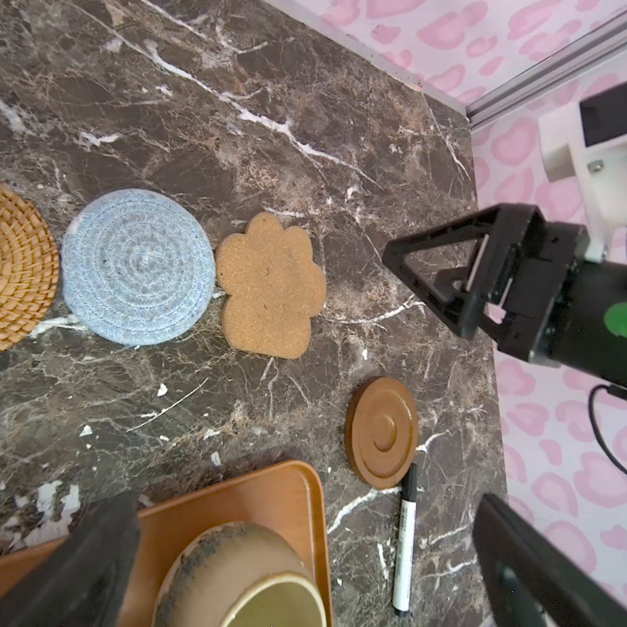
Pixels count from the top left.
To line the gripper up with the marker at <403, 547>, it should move 11.5 cm right and 30.2 cm down.
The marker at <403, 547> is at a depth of 38.6 cm.
